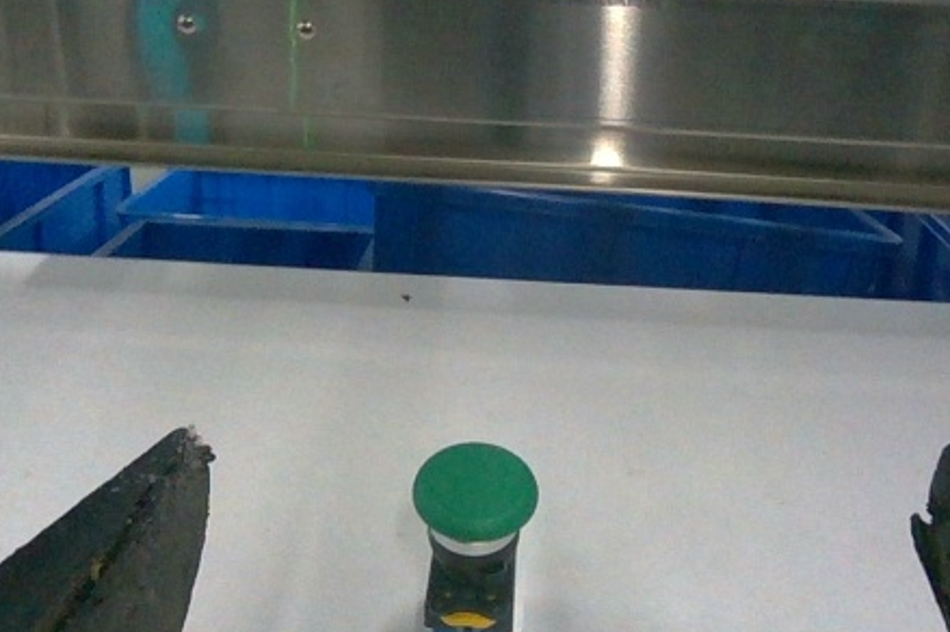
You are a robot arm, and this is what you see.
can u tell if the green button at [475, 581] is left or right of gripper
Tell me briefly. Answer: For the green button at [475, 581], it's left.
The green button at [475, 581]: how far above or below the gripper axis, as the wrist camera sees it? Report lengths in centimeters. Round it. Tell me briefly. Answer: Approximately 14 cm down.
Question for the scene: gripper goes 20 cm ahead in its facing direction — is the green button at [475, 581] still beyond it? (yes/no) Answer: no
